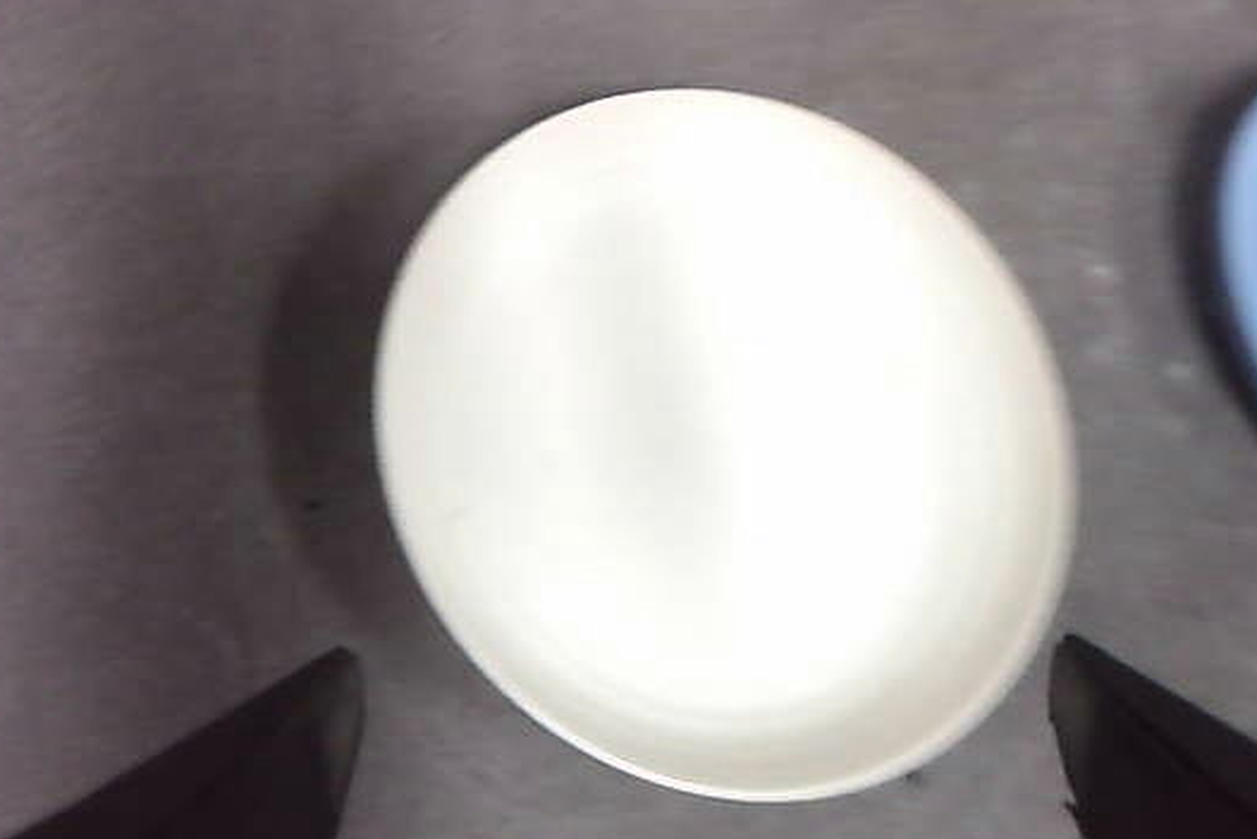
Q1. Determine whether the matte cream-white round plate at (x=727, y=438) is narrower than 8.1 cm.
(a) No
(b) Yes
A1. (a) No

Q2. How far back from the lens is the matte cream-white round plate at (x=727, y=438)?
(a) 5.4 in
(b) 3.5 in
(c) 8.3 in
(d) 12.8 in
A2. (d) 12.8 in

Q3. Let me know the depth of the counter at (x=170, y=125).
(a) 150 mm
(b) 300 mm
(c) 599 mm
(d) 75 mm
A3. (b) 300 mm

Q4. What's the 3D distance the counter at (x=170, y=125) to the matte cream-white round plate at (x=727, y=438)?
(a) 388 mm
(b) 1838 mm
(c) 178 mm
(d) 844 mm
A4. (c) 178 mm

